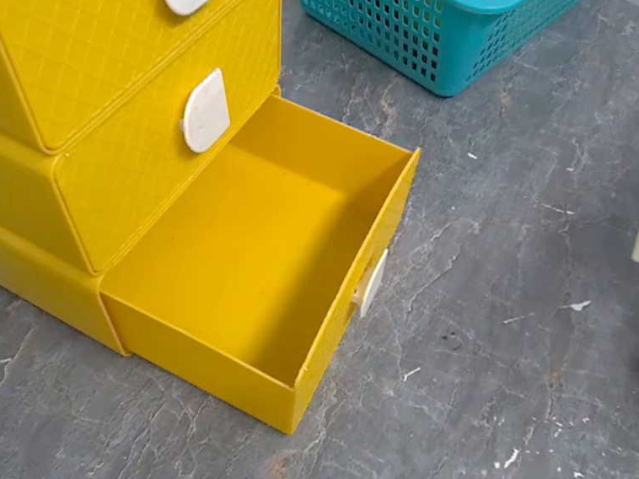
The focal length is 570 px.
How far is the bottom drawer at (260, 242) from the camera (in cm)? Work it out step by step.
True size ≈ 19.4 cm
Edges: (190, 380), (325, 118)
Size in the image = √((325 − 190)² + (380 − 118)²) = 295 px
Depth = focal length × true size ÷ size in the image = 570 × 19.4 ÷ 295 = 37.5 cm
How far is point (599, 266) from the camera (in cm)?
41.6
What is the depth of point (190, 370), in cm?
31.8
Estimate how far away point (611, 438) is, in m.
0.341
